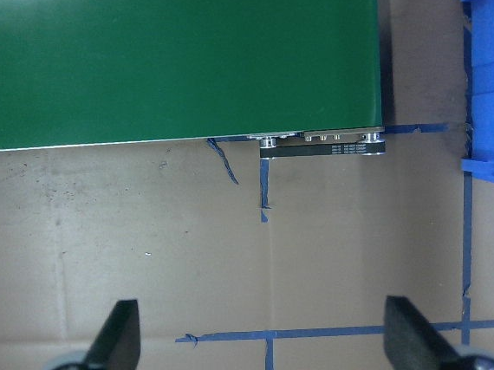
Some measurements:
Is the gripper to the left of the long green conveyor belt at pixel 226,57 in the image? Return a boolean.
false
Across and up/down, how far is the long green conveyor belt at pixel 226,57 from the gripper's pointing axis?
left by 1.6 centimetres and up by 13.2 centimetres
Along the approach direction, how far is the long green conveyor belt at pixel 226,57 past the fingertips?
24.6 centimetres
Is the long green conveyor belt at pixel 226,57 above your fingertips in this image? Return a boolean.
true
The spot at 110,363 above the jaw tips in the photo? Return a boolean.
false
